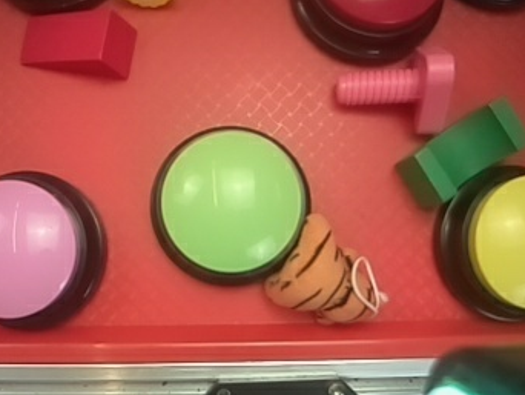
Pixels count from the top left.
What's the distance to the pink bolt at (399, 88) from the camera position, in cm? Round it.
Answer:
It's roughly 27 cm from the lens.
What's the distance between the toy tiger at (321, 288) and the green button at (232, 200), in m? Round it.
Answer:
Somewhere around 0.06 m.
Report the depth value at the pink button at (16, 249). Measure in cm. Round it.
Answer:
Looks like 26 cm.
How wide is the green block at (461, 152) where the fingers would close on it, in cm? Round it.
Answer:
Best guess: 3 cm.
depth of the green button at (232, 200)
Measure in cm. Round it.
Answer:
Somewhere near 26 cm.
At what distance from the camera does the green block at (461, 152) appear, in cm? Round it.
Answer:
The camera is 28 cm from the green block at (461, 152).
